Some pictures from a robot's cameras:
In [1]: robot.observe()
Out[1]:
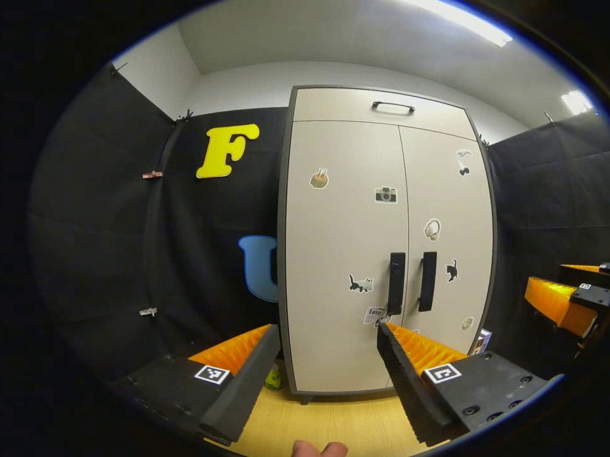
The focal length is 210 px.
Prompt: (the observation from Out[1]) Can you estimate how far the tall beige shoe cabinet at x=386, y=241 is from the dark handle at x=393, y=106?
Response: Between the dark handle at x=393, y=106 and the tall beige shoe cabinet at x=386, y=241, the distance is 398 mm.

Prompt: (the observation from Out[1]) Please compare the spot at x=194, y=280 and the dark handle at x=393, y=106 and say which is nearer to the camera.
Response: Of the spot at x=194, y=280 and the dark handle at x=393, y=106, nearest the camera position is the dark handle at x=393, y=106.

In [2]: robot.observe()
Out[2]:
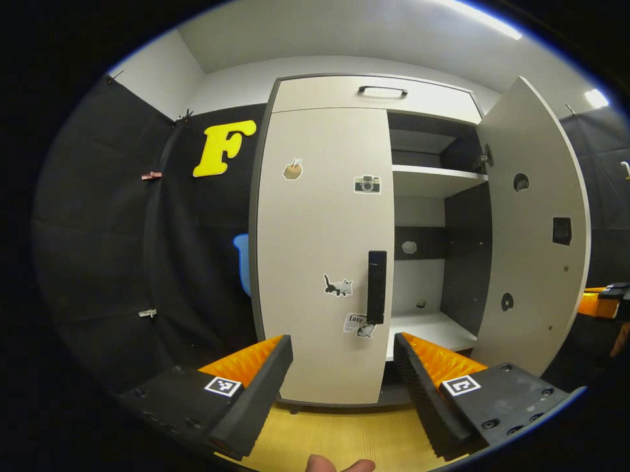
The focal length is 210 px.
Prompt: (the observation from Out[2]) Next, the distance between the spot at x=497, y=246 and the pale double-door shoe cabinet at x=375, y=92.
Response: The 3D distance between the spot at x=497, y=246 and the pale double-door shoe cabinet at x=375, y=92 comes to 480 mm.

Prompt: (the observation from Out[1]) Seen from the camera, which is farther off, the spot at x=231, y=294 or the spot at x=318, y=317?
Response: Of the pair the spot at x=231, y=294 and the spot at x=318, y=317, the one farther out is the spot at x=231, y=294.

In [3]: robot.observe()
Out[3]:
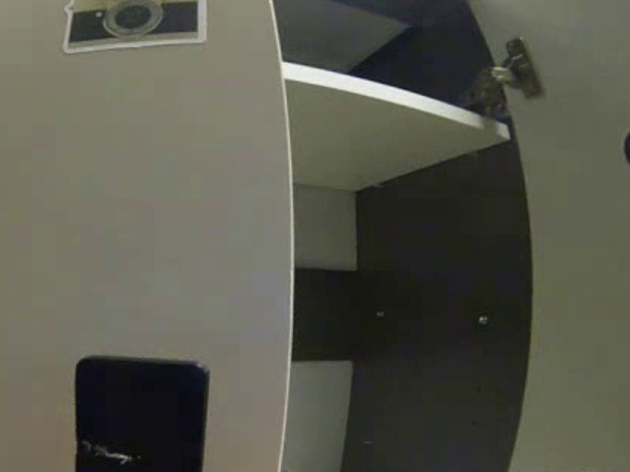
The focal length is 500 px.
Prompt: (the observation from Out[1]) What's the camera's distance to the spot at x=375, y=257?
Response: Relative to the camera, the spot at x=375, y=257 sits at a depth of 385 mm.

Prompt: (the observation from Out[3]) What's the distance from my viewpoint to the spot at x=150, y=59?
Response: Seen from the camera, the spot at x=150, y=59 lies at a depth of 146 mm.

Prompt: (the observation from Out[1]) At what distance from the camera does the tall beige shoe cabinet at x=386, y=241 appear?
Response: The camera is separated from the tall beige shoe cabinet at x=386, y=241 by 385 mm.

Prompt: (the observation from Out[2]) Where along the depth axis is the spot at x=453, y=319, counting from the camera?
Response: The distance between the lens and the spot at x=453, y=319 is 503 mm.

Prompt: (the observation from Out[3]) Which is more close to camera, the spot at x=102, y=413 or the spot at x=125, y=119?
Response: Between the spot at x=102, y=413 and the spot at x=125, y=119, the one more in the foreground is the spot at x=102, y=413.

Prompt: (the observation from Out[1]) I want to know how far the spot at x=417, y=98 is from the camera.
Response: In camera coordinates, the spot at x=417, y=98 has a depth of 399 mm.

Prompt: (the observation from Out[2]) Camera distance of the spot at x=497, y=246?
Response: The scene depth at the spot at x=497, y=246 is 313 mm.

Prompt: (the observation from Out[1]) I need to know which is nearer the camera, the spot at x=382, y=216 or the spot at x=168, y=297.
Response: Of the two, the spot at x=382, y=216 and the spot at x=168, y=297, the one nearest the camera is the spot at x=382, y=216.

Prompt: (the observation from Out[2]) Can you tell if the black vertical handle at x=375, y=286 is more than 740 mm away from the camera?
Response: No.

